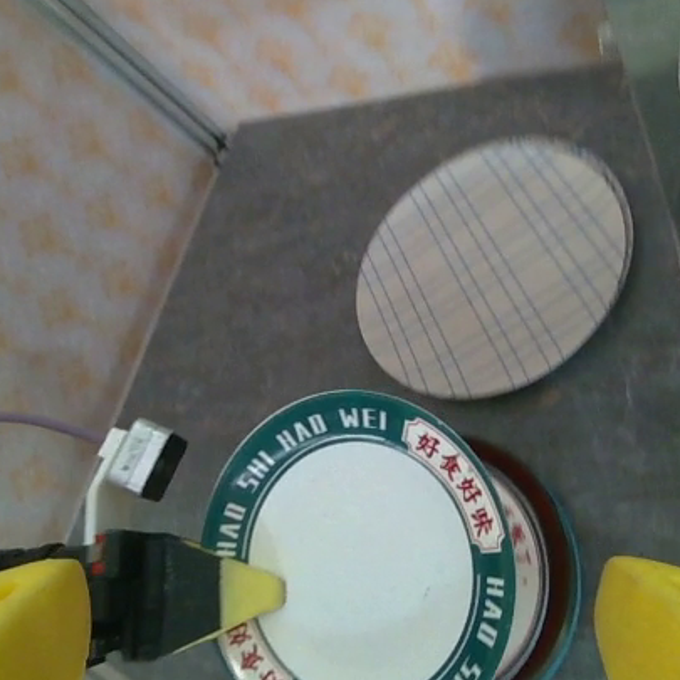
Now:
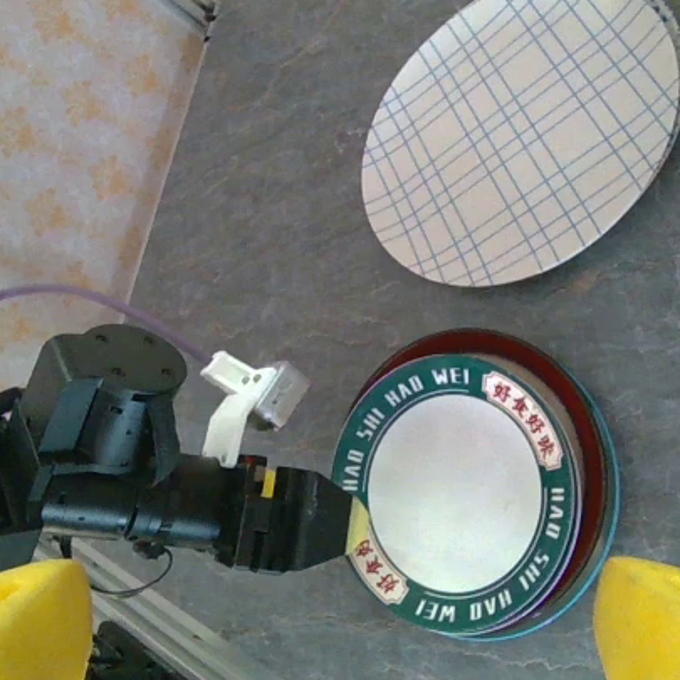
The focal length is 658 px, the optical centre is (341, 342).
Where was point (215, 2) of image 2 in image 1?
[227, 134]
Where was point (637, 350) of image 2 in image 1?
[594, 458]
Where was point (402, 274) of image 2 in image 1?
[390, 383]
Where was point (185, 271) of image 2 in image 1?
[184, 369]
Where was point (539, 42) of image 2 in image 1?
[512, 196]
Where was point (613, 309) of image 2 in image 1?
[574, 422]
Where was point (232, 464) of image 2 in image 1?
moved
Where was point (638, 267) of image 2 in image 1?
[595, 387]
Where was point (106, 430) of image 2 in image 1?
moved
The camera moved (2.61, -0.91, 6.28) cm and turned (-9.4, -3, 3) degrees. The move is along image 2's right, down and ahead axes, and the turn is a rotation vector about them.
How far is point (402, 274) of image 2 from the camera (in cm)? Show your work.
Match in image 1: (390, 383)
Lens distortion: small
Without the rotation = (390, 383) rotated by (9.4, 3, -3) degrees = (424, 271)
Parallax in x = 424 - 402 = 22 px
Pixels from centre = 424 - 341 = 83 px
Depth = (focal length * move right - pixels from centre * move ahead) / parallax = (658 * 2.61 - 83 * 6.28) / 22 = (1717.38 - 521.24) / 22 = 1196.14 / 22 = 54.4 cm
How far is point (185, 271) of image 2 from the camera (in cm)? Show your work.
Match in image 1: (184, 369)
Lens distortion: small
Without the rotation = (184, 369) rotated by (9.4, 3, -3) degrees = (218, 268)
Parallax in x = 218 - 185 = 33 px
Pixels from centre = 218 - 341 = -123 px
Depth = (focal length * move right - pixels from centre * move ahead) / parallax = (658 * 2.61 - (-123) * 6.28) / 33 = (1717.38 - (-772.44)) / 33 = 2489.82 / 33 = 75.4 cm
